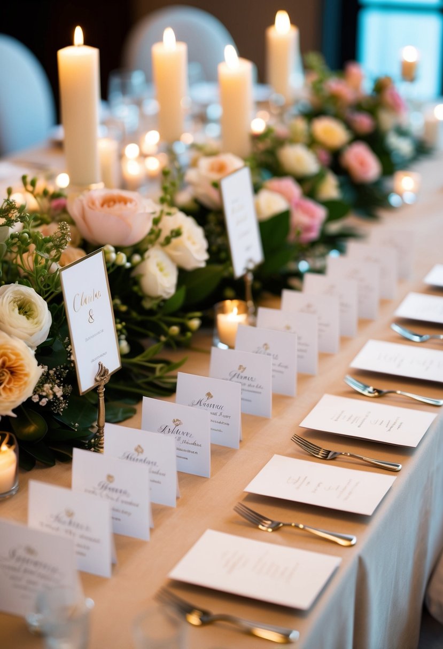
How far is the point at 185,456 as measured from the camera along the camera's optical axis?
46.7 inches

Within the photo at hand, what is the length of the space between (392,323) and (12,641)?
41.9 inches

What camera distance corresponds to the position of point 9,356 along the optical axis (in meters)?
1.06

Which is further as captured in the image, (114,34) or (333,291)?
(114,34)

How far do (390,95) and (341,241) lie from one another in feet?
2.95

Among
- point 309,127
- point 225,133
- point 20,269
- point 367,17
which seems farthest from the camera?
point 367,17

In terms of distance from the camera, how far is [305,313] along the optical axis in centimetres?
152

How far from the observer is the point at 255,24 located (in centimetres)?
513

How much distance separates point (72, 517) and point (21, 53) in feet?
9.65

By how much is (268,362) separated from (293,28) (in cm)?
157

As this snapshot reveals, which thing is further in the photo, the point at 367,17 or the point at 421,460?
the point at 367,17

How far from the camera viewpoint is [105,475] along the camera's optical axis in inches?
40.6

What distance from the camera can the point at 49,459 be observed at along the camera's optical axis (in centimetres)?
120

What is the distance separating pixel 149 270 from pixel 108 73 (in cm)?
459

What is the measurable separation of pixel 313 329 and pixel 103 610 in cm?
70

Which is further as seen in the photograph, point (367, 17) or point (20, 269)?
point (367, 17)

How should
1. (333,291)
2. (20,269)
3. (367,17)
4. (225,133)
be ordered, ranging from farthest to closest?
(367,17) → (225,133) → (333,291) → (20,269)

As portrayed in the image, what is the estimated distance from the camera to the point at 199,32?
156 inches

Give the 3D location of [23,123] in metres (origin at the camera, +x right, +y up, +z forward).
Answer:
(-0.87, 0.88, 3.49)

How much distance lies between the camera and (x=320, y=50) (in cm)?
496

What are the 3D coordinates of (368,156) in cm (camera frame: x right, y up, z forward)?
(47, 54, 257)

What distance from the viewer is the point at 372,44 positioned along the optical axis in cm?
497

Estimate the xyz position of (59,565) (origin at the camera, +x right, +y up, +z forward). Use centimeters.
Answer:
(-18, -27, 90)
